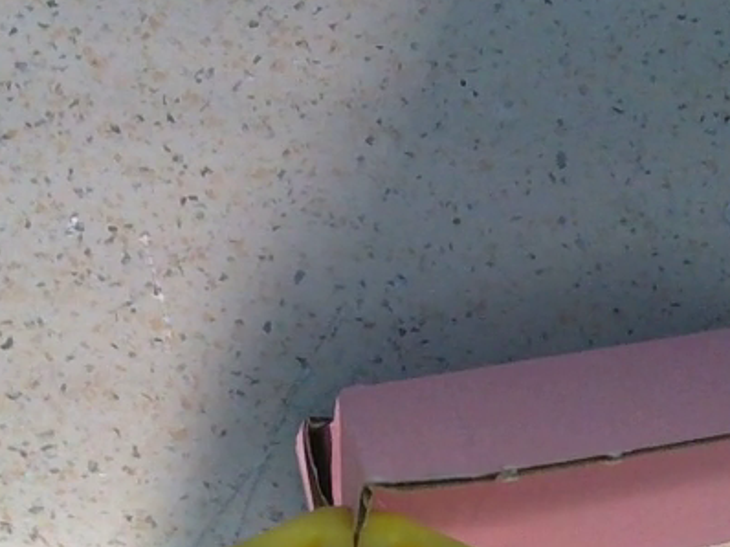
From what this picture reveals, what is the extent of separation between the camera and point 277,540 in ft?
0.26

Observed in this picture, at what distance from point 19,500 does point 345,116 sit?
157mm

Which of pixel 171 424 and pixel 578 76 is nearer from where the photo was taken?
pixel 171 424

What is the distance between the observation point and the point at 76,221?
219 mm

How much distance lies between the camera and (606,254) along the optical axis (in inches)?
9.48

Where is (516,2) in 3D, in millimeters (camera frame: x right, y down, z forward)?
(50, -90, 240)

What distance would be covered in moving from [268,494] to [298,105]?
4.87 inches

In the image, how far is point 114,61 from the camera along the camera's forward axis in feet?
0.73

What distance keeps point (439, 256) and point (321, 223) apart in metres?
0.04

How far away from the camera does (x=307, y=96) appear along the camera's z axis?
23.0 centimetres

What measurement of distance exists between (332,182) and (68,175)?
3.24 inches

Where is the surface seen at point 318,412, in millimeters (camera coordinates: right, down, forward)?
(-15, 44, 226)

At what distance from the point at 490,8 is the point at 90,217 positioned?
0.15 metres

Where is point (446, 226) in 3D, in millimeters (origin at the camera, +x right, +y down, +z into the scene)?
(26, -15, 234)

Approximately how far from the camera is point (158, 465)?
21.9cm

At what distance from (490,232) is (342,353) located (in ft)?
0.21

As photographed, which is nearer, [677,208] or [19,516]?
[19,516]

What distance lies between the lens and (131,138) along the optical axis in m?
0.22

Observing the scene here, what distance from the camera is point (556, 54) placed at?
242mm

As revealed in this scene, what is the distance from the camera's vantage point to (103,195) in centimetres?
22.1

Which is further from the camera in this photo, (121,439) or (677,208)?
(677,208)
